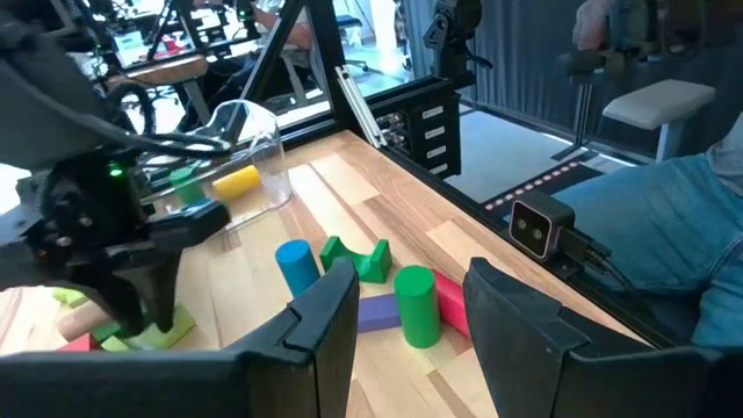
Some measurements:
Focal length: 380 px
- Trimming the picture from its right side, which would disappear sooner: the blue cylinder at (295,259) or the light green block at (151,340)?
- The blue cylinder.
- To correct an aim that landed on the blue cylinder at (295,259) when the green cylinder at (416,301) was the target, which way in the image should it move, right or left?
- Right.
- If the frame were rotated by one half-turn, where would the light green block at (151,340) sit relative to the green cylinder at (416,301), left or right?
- Right.
